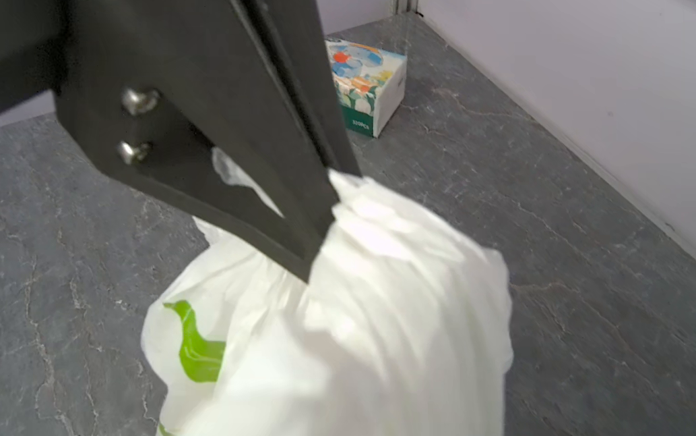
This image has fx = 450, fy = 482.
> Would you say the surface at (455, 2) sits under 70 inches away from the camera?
yes
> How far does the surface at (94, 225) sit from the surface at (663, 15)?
23.4 inches
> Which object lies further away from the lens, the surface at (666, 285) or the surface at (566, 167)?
the surface at (566, 167)
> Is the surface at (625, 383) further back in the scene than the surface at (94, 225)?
no
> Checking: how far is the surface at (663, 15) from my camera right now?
17.1 inches
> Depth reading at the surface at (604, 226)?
18.3 inches
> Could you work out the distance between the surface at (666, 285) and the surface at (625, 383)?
4.4 inches
